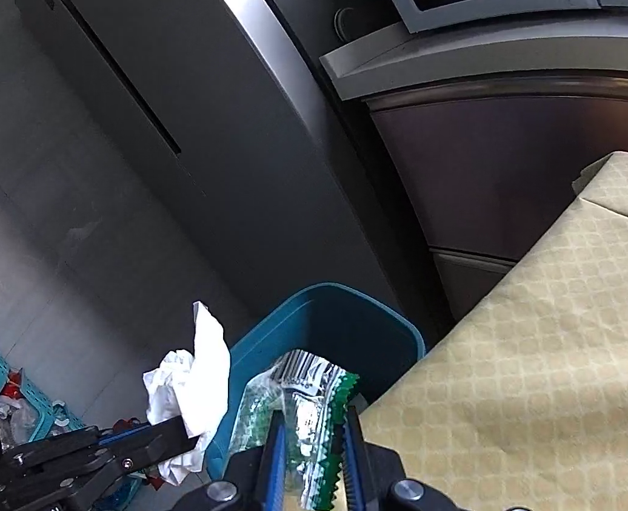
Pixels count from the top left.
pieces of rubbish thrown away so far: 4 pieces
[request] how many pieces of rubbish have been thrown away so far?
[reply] 4 pieces
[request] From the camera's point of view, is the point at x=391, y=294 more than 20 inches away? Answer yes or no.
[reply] Yes.
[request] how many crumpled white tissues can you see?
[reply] there's one crumpled white tissue.
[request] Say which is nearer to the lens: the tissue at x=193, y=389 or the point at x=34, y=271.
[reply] The tissue at x=193, y=389.
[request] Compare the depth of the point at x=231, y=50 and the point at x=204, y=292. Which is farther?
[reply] The point at x=204, y=292.
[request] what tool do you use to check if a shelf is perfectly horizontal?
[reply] a spirit level
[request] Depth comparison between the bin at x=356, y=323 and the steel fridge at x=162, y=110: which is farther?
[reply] The steel fridge.
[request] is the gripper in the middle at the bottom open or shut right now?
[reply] it's partly open, with a gap between its two fingers.
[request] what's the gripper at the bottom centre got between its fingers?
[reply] it has a clear plastic wrapper with green zigzag edges.
